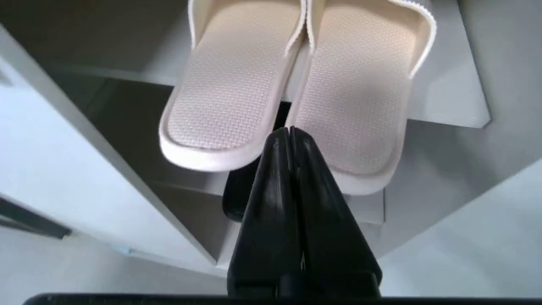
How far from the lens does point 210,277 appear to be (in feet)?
2.23

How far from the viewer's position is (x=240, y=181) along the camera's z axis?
1.479 ft

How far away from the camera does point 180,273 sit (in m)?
0.69

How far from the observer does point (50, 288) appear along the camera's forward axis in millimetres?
706

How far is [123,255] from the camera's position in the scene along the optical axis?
72.2 cm
